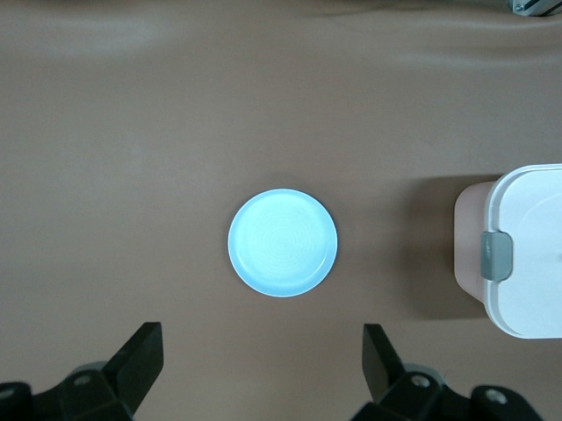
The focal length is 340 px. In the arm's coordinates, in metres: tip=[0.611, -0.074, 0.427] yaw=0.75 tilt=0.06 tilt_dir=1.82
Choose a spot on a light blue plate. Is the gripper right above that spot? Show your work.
Light blue plate: at (282, 236)
Spot straight below the gripper: (271, 240)
Gap right in the image ~ 0.019 m
Gap up in the image ~ 0.008 m
Image right, in the arm's axes = (cos(yaw), sin(yaw)) = (cos(0.75), sin(0.75)) = (0.732, 0.682)
Image up, in the arm's axes = (-sin(yaw), cos(yaw)) = (-0.682, 0.732)
Move = gap right * image right + gap up * image up = 0.019 * (0.732, 0.682) + 0.008 * (-0.682, 0.732) = (0.008, 0.019) m
Goal = tip + move = (0.611, -0.074) + (0.008, 0.019) = (0.619, -0.055) m
Distance to move = sqrt(0.008**2 + 0.019**2) = 0.021 m
Lined up (within 0.02 m)? 0.021 >= 0.02, so no
